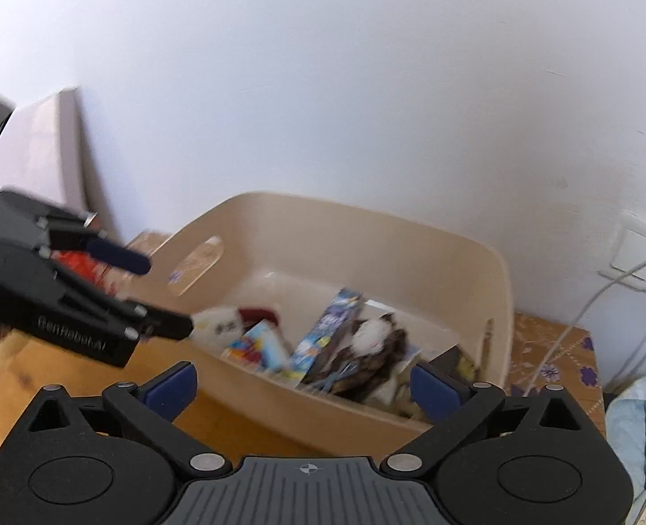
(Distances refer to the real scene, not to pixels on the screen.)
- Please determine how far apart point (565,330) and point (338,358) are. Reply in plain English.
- Roughly 30.6 centimetres in a straight line.
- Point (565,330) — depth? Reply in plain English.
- About 34.3 centimetres from the camera.
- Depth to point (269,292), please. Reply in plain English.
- Its depth is about 40.5 centimetres.
